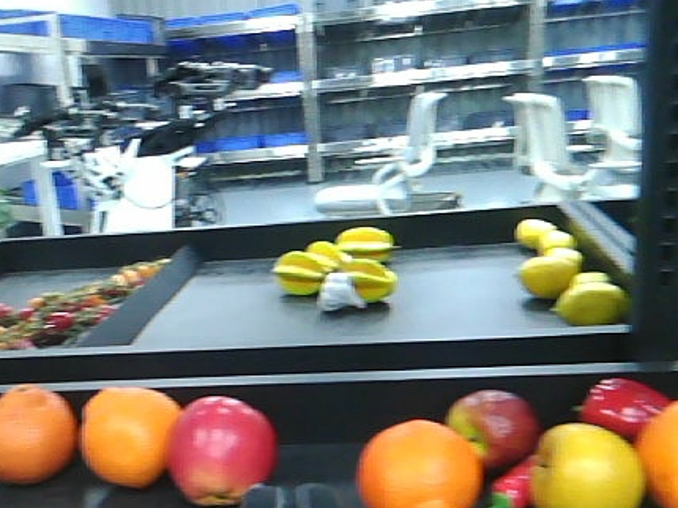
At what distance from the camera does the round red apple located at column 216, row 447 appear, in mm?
655 mm or so.

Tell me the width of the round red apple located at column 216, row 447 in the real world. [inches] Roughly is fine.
I'd estimate 4 in.

